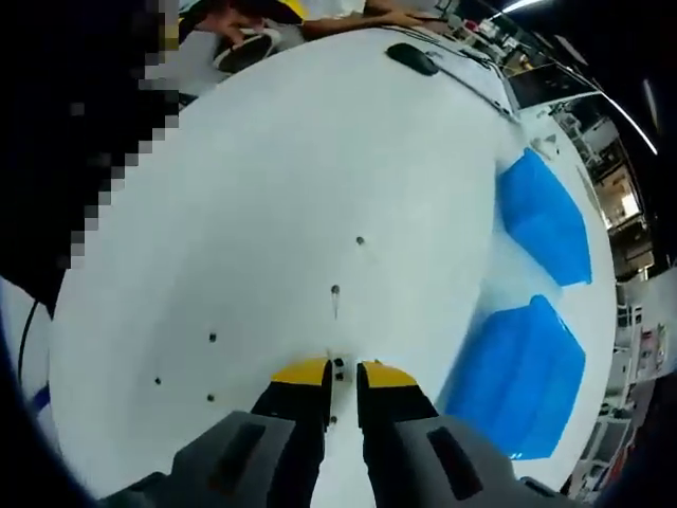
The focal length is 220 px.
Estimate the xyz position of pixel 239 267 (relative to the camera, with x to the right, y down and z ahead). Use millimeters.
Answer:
(-68, 8, 133)

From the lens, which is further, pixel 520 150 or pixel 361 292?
pixel 520 150

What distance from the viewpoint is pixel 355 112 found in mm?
198

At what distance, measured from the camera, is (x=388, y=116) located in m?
0.207

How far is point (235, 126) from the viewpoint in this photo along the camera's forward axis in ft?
0.545

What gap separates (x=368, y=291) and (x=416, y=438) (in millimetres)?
103

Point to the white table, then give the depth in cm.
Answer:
[234, 191], 14.8 cm

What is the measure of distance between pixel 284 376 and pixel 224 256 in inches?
3.49

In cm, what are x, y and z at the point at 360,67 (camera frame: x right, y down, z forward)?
(2.2, -27.8, 24.0)

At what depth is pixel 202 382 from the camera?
105 millimetres

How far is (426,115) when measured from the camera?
22.5 centimetres

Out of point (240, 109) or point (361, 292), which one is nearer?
point (361, 292)

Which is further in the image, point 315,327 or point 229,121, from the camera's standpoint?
point 229,121

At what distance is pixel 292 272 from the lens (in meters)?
0.139

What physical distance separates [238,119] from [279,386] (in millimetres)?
223

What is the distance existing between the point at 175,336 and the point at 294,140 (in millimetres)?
180

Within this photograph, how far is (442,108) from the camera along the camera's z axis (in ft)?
0.797

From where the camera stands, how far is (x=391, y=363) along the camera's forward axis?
13.4 centimetres
